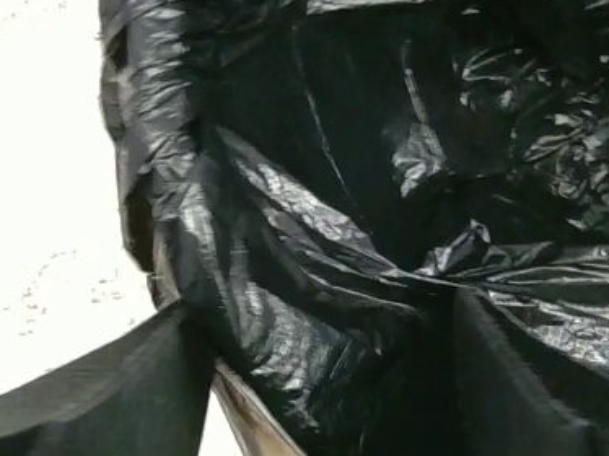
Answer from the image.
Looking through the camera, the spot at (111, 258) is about 0.37 m away.
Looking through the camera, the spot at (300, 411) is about 0.12 m away.
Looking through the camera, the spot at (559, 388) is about 0.08 m away.
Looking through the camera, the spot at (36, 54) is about 0.36 m away.
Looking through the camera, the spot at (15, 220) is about 0.36 m away.
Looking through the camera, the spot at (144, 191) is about 0.14 m away.
